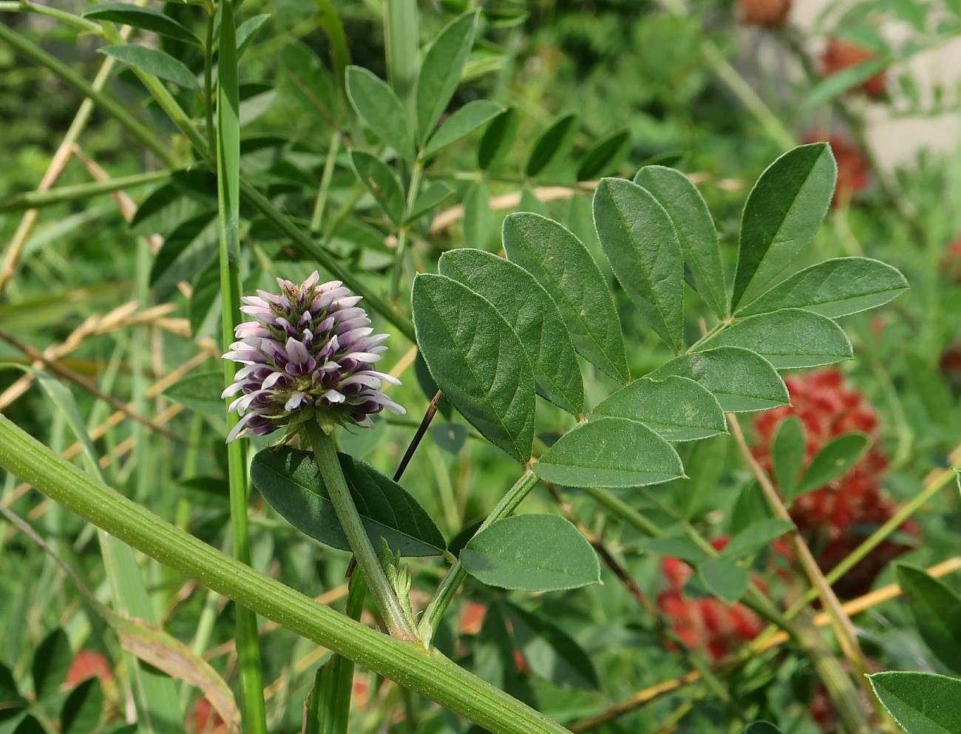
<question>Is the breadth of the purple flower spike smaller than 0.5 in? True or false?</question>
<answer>false</answer>
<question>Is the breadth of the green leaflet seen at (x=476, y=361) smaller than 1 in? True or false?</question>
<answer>true</answer>
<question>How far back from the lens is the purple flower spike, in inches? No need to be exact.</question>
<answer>8 in</answer>
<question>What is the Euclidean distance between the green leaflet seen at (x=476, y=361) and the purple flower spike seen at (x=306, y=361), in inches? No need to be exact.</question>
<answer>1 in</answer>
